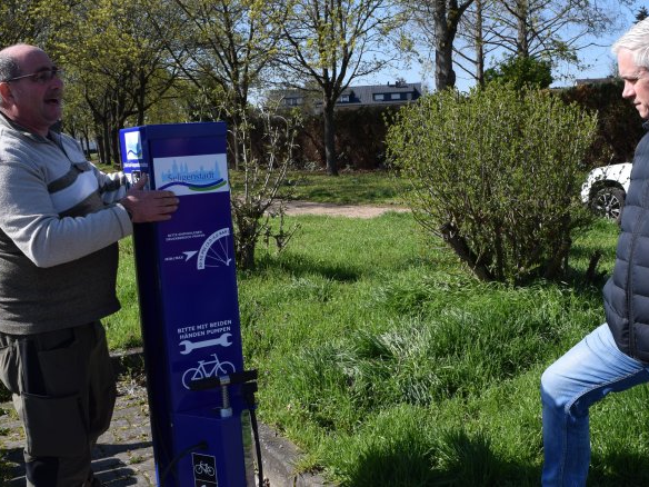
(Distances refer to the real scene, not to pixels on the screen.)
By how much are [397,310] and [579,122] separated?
207 cm

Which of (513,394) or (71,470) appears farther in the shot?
(513,394)

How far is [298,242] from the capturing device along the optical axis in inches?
425

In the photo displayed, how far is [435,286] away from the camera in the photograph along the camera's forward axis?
21.5ft

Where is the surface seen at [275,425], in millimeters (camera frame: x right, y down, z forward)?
(-273, 1011, 4520)

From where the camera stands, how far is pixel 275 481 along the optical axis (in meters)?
4.06

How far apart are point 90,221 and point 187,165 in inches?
17.3

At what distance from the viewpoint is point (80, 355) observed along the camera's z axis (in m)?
3.10

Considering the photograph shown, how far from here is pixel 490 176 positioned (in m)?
6.14

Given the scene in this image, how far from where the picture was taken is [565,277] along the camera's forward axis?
21.1 ft

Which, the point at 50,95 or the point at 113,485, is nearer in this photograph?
the point at 50,95

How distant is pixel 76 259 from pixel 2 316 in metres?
0.34

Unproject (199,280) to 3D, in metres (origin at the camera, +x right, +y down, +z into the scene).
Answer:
(-0.48, 0.14, 3.14)

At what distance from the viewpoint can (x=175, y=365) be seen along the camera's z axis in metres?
3.16

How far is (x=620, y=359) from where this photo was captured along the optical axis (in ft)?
9.39

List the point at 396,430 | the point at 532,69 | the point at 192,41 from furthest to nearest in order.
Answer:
1. the point at 192,41
2. the point at 532,69
3. the point at 396,430

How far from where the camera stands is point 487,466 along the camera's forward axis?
3.62 meters

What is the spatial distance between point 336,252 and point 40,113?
661cm

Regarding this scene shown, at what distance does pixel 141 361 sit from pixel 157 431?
2569mm

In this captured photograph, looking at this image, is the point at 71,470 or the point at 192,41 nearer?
the point at 71,470

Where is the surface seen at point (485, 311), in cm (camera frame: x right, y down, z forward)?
(109, 46, 542)

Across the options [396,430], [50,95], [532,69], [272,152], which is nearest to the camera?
[50,95]

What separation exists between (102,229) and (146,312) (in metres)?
0.55
